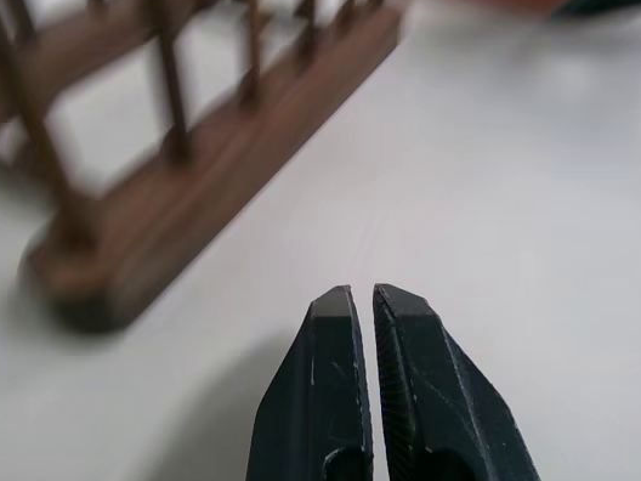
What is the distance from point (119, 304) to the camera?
0.11 meters

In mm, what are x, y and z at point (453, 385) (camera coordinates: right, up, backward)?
(19, -20, -66)

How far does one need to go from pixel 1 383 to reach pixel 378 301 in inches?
3.35

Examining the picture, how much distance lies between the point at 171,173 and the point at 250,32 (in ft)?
0.16

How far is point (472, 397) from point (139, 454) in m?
0.07

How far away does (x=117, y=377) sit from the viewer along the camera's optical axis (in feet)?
0.35

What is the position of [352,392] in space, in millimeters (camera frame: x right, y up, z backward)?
(4, -21, -66)

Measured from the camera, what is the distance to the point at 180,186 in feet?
0.43

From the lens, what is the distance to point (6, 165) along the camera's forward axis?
0.15m

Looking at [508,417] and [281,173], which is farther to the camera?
[281,173]

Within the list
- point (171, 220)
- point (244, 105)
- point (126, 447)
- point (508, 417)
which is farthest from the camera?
point (244, 105)

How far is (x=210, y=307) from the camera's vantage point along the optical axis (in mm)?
123

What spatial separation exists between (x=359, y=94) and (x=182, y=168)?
0.330ft

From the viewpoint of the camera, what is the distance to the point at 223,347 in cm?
11.4

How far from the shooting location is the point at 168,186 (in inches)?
5.19

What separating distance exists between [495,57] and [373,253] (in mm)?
154

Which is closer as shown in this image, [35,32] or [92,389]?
[92,389]

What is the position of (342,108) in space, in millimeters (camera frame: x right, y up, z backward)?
(9, 54, -200)

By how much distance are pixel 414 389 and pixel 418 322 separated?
0.01 m

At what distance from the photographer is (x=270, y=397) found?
6.8cm

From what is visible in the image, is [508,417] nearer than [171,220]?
Yes

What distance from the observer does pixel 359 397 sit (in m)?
0.07

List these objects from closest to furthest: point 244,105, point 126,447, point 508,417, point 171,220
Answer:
1. point 508,417
2. point 126,447
3. point 171,220
4. point 244,105
